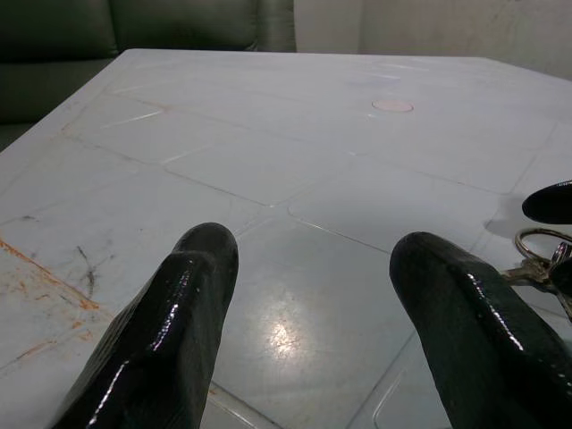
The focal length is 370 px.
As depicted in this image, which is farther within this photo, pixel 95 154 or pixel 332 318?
pixel 95 154

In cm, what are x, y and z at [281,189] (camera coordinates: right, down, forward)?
(-0.6, -1.5, 25.6)

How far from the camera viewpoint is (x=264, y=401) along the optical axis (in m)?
0.12

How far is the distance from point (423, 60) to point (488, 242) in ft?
2.29

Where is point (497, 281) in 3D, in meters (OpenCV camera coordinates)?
(0.039, 0.013, 0.069)

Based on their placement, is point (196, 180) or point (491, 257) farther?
point (196, 180)

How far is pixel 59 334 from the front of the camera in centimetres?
14.6

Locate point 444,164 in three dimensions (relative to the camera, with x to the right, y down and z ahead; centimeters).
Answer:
(12.8, -3.9, 30.2)

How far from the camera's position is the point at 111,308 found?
6.27 inches

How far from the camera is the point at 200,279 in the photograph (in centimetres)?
7.0

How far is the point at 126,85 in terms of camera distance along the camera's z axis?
50.4 centimetres

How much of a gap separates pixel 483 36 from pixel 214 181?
1029mm

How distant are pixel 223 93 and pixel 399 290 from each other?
0.43 metres

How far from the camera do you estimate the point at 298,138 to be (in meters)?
0.34

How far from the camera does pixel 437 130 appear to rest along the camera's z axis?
0.38m

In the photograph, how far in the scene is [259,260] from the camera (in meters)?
0.19

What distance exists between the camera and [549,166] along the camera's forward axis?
306mm

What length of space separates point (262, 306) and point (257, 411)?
0.158ft

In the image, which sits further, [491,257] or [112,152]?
[112,152]

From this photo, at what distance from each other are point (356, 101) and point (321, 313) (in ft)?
1.19

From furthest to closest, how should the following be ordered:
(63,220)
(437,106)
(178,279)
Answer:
(437,106) → (63,220) → (178,279)

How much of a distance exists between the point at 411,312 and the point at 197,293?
0.191ft

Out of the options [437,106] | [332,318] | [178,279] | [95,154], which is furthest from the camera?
[437,106]
